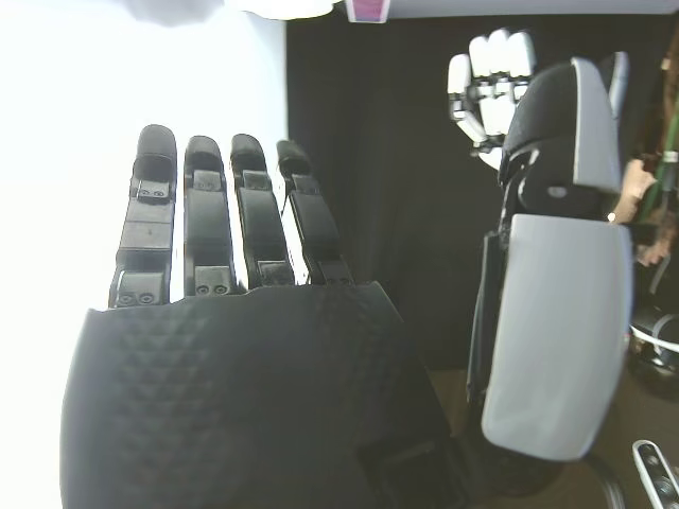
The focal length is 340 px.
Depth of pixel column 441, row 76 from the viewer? 709 millimeters
